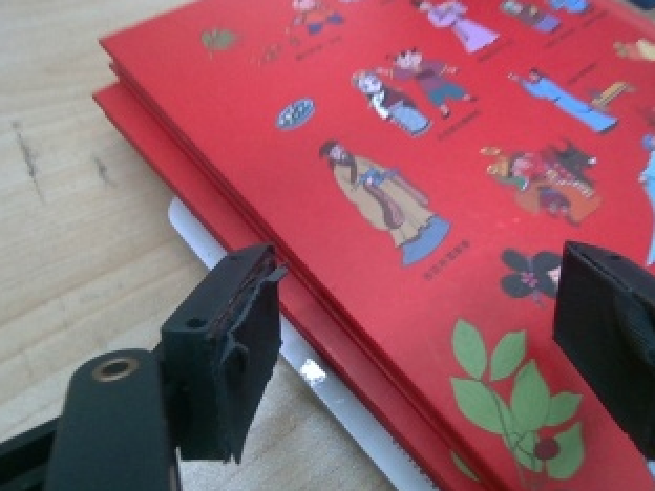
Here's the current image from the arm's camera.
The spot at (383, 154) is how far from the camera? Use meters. 0.128 meters
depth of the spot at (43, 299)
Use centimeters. 14.7 centimeters
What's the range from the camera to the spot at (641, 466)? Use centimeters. 8.3 centimeters
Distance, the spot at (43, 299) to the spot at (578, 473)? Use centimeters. 15.2 centimeters
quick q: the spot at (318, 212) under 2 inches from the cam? No
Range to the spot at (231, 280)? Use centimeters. 8.0 centimeters
